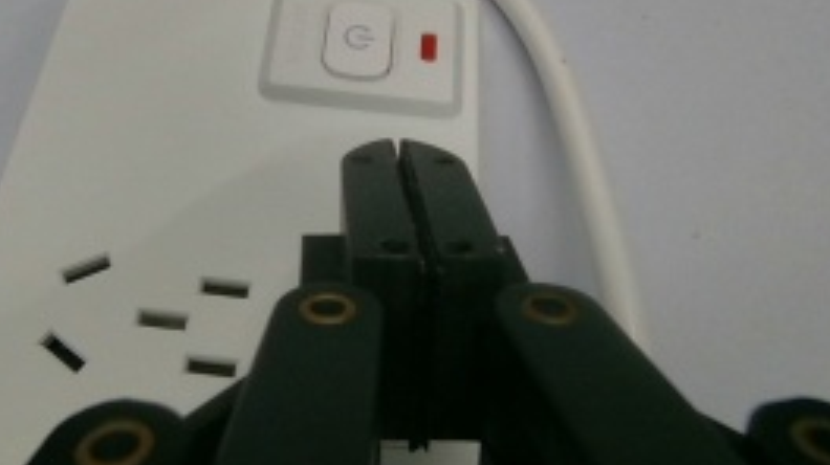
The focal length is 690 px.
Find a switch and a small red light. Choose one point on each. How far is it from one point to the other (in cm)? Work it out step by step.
Switch: at (356, 45), depth ≈ 13.3 cm
Small red light: at (426, 39), depth ≈ 13.6 cm
Difference across the image ≈ 1.4 cm
Depth difference = 13.6 - 13.3 = 0.3 cm
Straight-line distance = sqrt(difference across the image^2 + depth difference^2) = sqrt(1.4^2 + 0.3^2) = 1.4 cm
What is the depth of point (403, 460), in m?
0.08
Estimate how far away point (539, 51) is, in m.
0.16
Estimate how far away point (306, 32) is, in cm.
13.5
